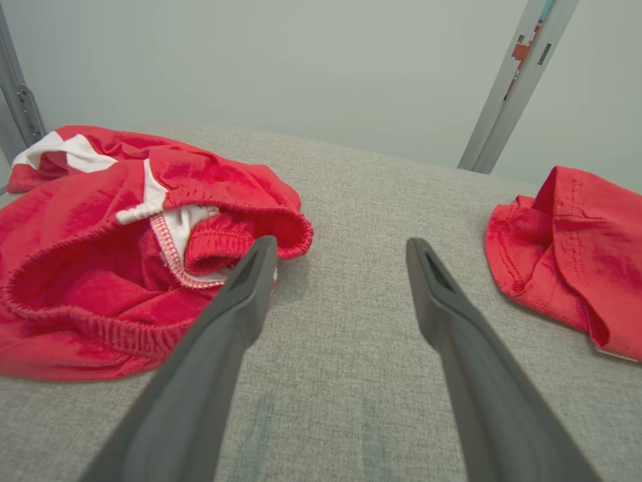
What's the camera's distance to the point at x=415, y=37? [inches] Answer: I'd say 21.4 inches.
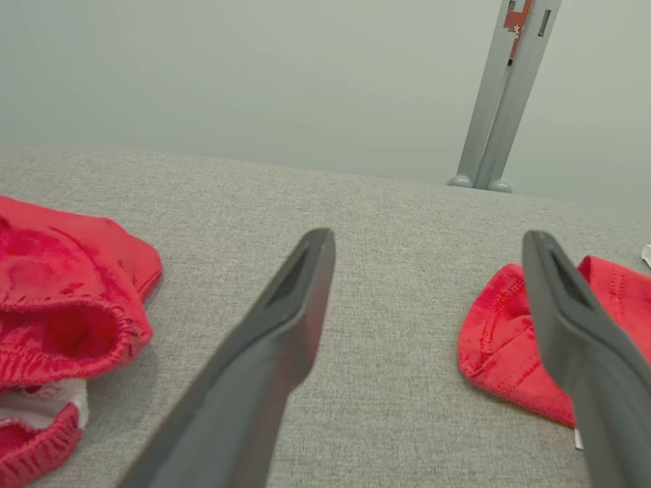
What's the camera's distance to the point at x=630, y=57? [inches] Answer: I'd say 23.1 inches.
